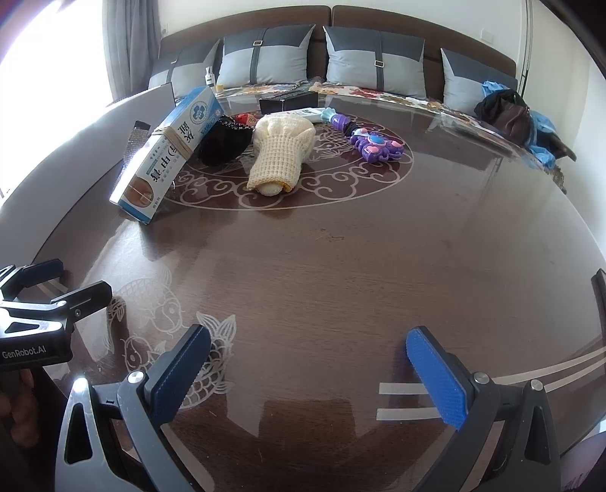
How much farther from the viewer is the surface at x=441, y=179 than the surface at x=278, y=422?
=> approximately 0.134m
Quick check: how far is the surface at x=324, y=210 from the surface at x=171, y=269?
=> approximately 0.122m
Report the point-to-point distance between the surface at x=441, y=179 and the surface at x=213, y=209.
=> approximately 0.239m
Which has the lower depth value, the surface at x=171, y=269 or the surface at x=246, y=339?
=> the surface at x=246, y=339
